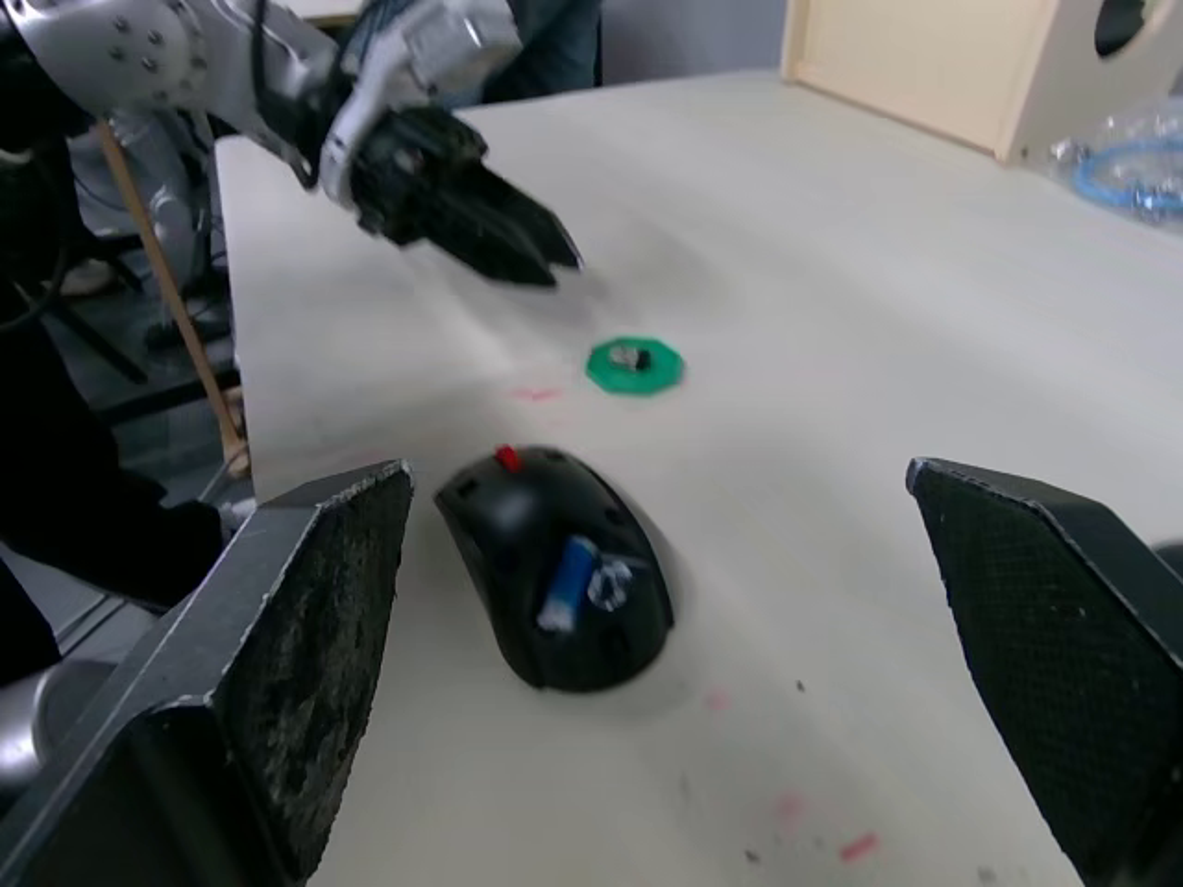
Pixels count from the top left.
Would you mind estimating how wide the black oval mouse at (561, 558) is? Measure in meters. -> 0.058 meters
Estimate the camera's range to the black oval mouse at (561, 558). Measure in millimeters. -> 233 millimeters
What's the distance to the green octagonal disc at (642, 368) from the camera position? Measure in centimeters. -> 34.7 centimeters
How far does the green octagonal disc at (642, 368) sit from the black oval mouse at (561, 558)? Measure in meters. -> 0.140 meters
